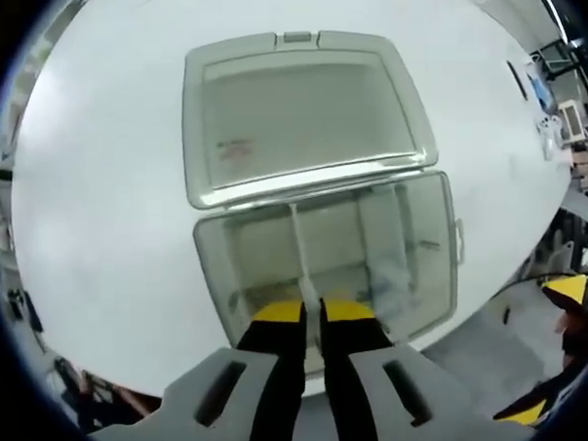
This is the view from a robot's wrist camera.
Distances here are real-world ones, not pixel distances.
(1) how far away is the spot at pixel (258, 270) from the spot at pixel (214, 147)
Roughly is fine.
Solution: About 9 centimetres, straight-line.
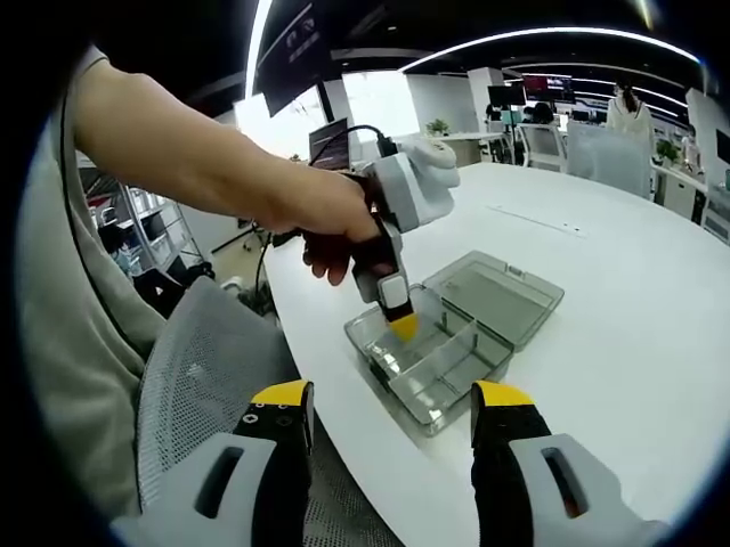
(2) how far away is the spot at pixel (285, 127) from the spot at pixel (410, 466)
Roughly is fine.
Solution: About 457 centimetres, straight-line.
